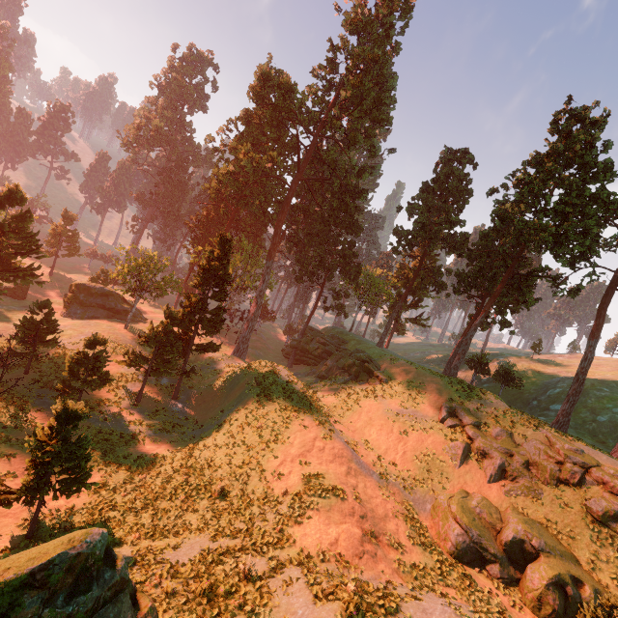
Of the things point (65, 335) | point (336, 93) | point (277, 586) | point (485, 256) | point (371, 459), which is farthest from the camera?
point (336, 93)

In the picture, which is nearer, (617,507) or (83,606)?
(83,606)

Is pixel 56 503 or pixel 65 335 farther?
pixel 65 335

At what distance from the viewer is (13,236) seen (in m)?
26.3

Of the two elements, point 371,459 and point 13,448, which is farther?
point 371,459

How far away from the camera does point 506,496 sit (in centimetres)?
2094

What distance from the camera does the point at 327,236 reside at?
46.2 metres

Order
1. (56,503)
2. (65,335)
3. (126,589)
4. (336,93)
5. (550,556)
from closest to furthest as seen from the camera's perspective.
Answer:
(126,589)
(56,503)
(550,556)
(65,335)
(336,93)

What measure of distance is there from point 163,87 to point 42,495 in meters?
80.0

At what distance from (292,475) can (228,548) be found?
545 centimetres

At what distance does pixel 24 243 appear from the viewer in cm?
2761

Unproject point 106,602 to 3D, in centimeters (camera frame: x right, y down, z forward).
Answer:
(-513, 744, 784)

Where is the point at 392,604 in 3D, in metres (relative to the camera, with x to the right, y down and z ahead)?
(2.94, 10.41, 10.87)

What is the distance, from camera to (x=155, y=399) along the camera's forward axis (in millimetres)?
28234

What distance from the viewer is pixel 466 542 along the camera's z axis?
17469mm

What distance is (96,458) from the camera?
1909cm

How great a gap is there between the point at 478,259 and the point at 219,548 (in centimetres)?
3866

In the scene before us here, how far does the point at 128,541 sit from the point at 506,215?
1476 inches

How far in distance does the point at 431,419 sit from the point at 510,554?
33.1ft

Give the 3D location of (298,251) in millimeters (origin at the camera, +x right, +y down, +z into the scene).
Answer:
(-1886, -10686, 57469)

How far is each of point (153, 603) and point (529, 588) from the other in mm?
18023

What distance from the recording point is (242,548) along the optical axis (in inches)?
530

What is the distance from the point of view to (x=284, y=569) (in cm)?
1255
